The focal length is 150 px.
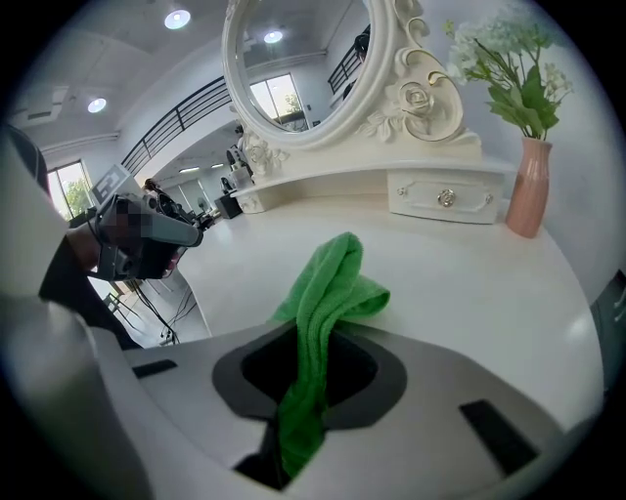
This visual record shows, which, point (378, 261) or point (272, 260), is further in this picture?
point (272, 260)

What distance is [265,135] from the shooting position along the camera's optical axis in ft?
1.291

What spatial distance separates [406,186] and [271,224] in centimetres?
29.8

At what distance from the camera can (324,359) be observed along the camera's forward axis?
3.28 inches

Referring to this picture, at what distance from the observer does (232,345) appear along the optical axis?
62 millimetres

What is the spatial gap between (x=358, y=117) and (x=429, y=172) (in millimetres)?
201

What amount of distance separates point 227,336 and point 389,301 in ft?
0.411

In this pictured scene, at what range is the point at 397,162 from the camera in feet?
0.553

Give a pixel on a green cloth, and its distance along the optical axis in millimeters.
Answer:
[323,293], 94 millimeters

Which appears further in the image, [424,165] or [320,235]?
[320,235]

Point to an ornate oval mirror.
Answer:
(293, 68)

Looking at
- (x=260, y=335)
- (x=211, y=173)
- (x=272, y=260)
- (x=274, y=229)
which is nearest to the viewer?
(x=260, y=335)

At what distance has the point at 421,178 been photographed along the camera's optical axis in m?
0.165

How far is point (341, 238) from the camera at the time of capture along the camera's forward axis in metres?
0.102

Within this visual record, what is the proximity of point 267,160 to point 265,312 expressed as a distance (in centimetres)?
51.5

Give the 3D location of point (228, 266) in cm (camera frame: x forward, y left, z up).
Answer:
(25.0, 15.4, -3.5)

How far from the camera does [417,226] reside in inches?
7.39

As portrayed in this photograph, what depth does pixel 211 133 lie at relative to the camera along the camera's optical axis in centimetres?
263.0

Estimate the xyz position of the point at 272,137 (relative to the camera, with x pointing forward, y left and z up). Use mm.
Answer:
(385, 122, 341)
